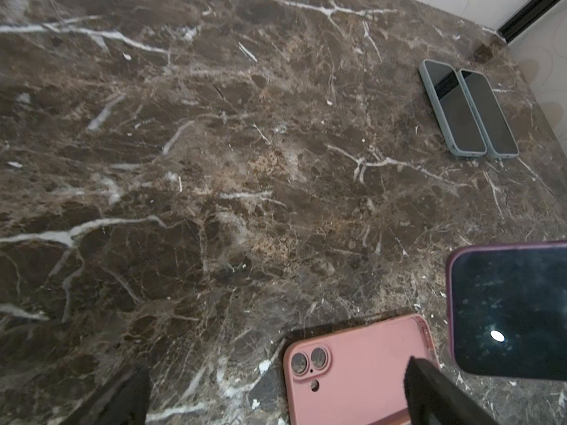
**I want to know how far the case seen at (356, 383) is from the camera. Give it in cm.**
21.8 centimetres

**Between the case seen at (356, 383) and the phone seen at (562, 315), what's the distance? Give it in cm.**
14.0 centimetres

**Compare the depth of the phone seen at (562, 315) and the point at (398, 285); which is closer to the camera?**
the phone seen at (562, 315)

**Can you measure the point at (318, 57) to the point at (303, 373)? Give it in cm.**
32.4 centimetres

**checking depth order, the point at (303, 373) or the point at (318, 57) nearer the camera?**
the point at (303, 373)

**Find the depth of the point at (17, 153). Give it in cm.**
18.0 centimetres

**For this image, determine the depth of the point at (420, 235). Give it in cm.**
30.7 centimetres

